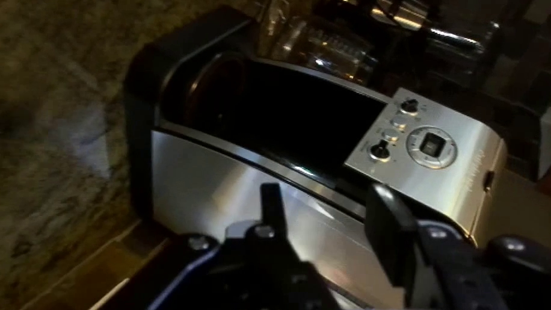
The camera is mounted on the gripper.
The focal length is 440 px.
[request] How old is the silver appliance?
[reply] I can't tell its age from a photo.
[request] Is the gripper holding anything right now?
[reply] Nothing that I can see
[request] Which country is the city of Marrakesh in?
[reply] Morocco
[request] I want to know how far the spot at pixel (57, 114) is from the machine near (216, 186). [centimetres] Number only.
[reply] 16.0
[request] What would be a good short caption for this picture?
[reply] Silver and black kitchen appliance in dim light
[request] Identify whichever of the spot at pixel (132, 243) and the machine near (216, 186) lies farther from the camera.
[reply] spot at pixel (132, 243)
